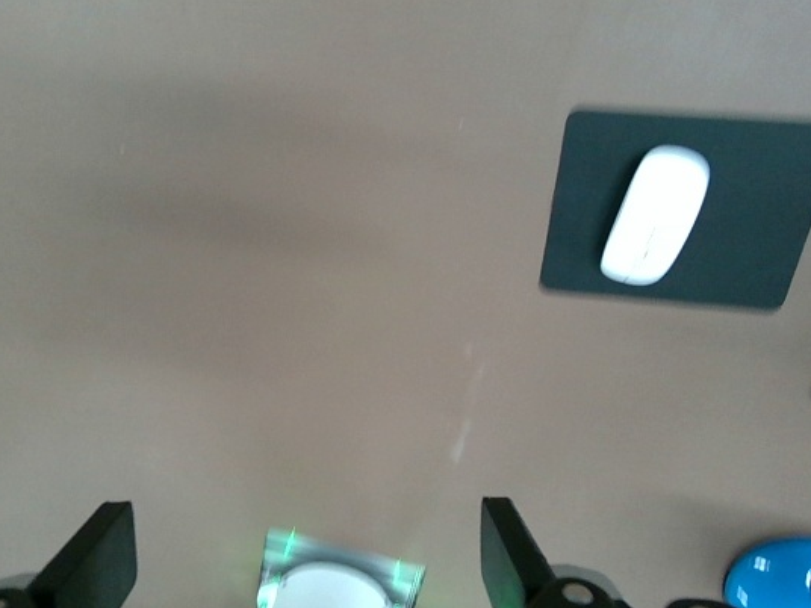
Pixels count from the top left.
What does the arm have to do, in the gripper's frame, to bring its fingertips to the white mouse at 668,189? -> 265 mm right; 114 mm up; 312 mm forward
